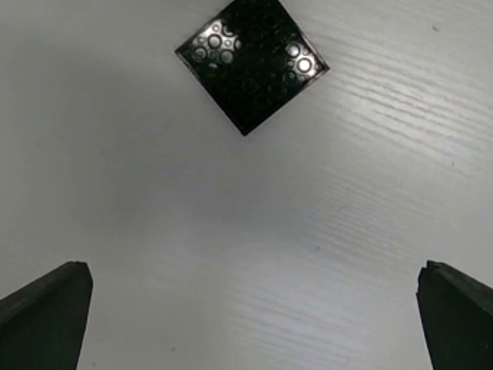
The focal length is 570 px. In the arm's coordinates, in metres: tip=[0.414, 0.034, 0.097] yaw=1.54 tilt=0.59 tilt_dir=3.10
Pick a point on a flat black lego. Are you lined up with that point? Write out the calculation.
Flat black lego: at (252, 56)
Spot straight below the gripper: (252, 174)
Offset right in the picture ≈ 0.000 m
Offset up in the picture ≈ 0.052 m
Picture right, in the arm's axes = (cos(yaw), sin(yaw)) = (cos(1.54), sin(1.54)) = (0.031, 1.000)
Picture up, in the arm's axes = (-sin(yaw), cos(yaw)) = (-1.000, 0.031)
Move = offset right × picture right + offset up × picture up = 0.000 × (0.031, 1.000) + 0.052 × (-1.000, 0.031) = (-0.052, 0.002) m
Target = tip + move = (0.414, 0.034) + (-0.052, 0.002) = (0.362, 0.036) m
Distance to move = √((-0.052)² + 0.002²) = 0.052 m
Lined up (within 0.02 m)? 0.052 ≥ 0.02, so no
